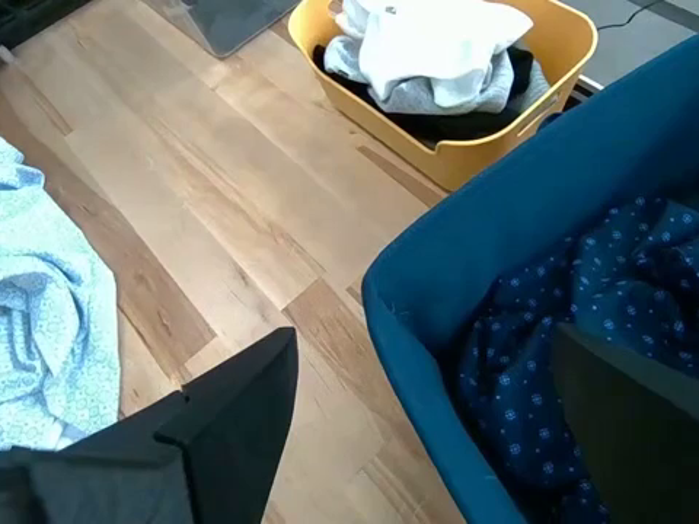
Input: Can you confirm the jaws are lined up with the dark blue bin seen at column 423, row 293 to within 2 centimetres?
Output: no
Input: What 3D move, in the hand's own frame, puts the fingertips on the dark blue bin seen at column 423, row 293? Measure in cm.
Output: right: 0.6, then down: 3.9, then forward: 11.6
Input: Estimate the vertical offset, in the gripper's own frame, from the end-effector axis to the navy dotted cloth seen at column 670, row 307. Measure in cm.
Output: down: 3.8
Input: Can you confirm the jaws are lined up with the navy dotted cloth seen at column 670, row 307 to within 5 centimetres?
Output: no
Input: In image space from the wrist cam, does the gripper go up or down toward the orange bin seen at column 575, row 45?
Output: up
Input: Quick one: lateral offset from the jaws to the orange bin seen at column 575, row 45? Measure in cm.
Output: right: 12.0
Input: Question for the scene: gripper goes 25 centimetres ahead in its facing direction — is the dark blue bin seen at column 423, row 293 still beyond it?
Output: no
